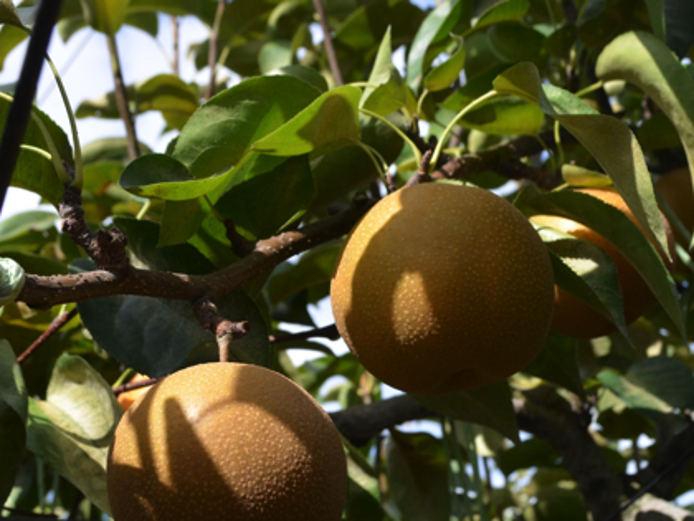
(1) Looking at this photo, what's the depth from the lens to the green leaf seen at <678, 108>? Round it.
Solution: 0.55 meters
